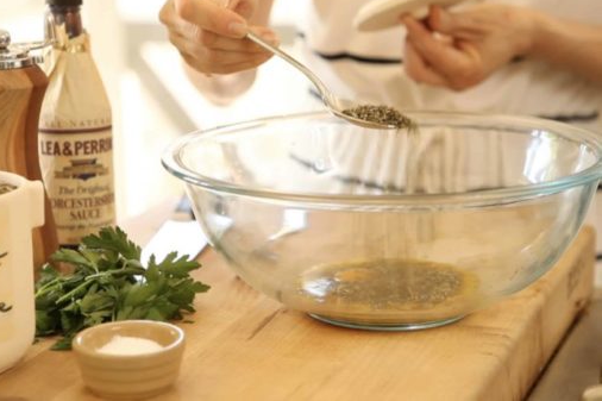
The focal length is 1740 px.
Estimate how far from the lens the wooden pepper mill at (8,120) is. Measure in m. Around 1.278 meters
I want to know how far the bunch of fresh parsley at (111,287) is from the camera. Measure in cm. Around 122.0 centimeters
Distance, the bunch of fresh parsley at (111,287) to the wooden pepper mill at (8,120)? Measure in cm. Around 15.4 centimeters
